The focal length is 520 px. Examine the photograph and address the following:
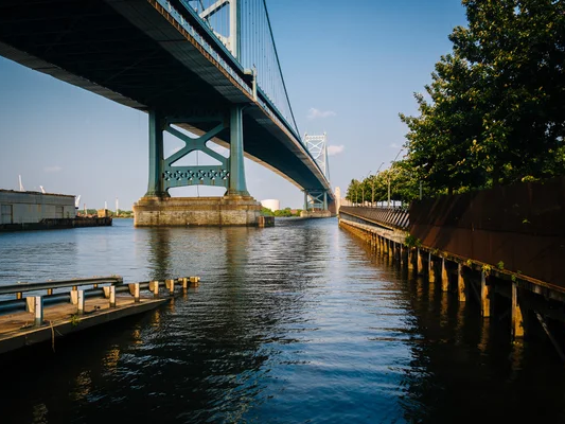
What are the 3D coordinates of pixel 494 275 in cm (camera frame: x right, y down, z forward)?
(504, 150, 1237)

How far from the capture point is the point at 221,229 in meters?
71.8

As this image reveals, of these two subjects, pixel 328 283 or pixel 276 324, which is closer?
pixel 276 324

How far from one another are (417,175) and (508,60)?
10.5 meters

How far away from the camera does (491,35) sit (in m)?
20.4

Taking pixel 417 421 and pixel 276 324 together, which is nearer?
pixel 417 421

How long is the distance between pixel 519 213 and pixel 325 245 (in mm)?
32975

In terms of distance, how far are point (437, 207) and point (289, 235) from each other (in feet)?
134

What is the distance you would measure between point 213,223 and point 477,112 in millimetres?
56801

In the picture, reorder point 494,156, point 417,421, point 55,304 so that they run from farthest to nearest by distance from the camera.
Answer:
1. point 494,156
2. point 55,304
3. point 417,421

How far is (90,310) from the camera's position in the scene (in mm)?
11890

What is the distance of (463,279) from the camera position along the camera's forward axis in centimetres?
1607

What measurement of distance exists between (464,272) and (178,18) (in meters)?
41.2

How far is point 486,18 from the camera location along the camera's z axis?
2213 centimetres

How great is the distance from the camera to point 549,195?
370 inches

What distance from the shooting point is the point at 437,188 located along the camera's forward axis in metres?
28.2

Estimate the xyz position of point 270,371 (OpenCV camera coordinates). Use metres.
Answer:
(-0.21, 2.84, 9.24)

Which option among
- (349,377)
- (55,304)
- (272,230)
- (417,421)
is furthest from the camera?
(272,230)

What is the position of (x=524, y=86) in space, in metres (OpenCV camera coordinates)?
(8.20, -4.26, 17.68)

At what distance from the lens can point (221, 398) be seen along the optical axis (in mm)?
7989

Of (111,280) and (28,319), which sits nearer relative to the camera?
(28,319)

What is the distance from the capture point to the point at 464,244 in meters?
14.9

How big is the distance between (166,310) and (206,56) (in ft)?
139
